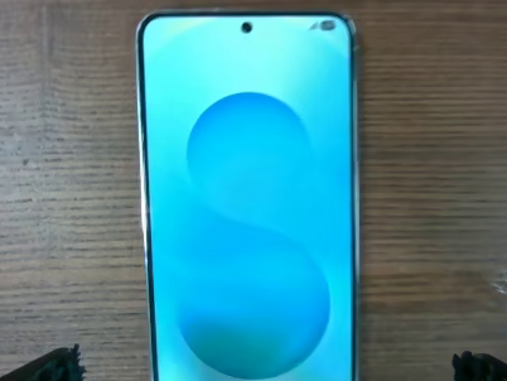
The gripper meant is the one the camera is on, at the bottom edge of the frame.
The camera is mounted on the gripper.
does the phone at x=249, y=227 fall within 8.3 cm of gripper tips Yep.
